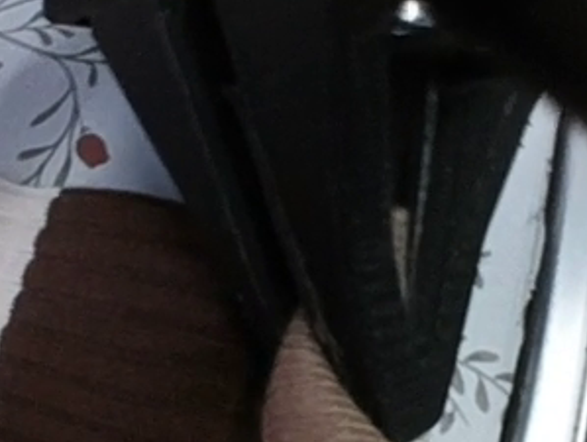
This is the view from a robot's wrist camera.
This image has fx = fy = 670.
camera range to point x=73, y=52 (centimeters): 17
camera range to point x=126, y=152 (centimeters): 15
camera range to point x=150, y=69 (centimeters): 10
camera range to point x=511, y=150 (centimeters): 11
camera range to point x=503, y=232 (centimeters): 14
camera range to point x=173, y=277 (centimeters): 12
